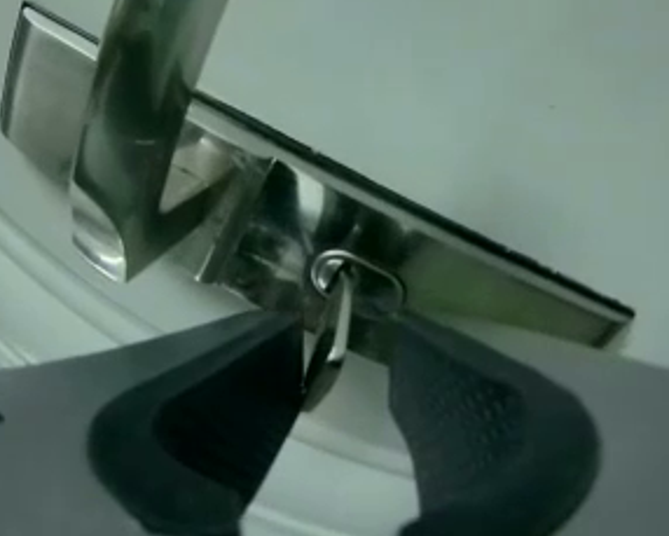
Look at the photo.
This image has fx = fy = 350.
Based on this photo, what's the distance between the door handle @ x=167, y=12 and the surface at x=251, y=57 (cm)? Leave out the unit.
6.2

Estimate depth: the surface at x=309, y=232. Report lengths in cm. Leave out the unit.
13.1

How far back from the lens is the surface at x=211, y=342 (cm)? Leave out the unit.
9.1

I'd like to know which is nearer the camera: the door handle @ x=167, y=12 or the lock plate @ x=518, y=289.
door handle

Which would the camera see as farther away: the surface at x=244, y=275 or the surface at x=251, y=57?
surface at x=244, y=275

What's the length of the vector from the lock plate @ x=518, y=289 to the surface at x=667, y=111 (cm)? Leave out the unit.
9.3

Give an estimate of the distance between the surface at x=309, y=232 and the surface at x=244, y=275. Report lengths in cm. Leave out the unit.
3.5

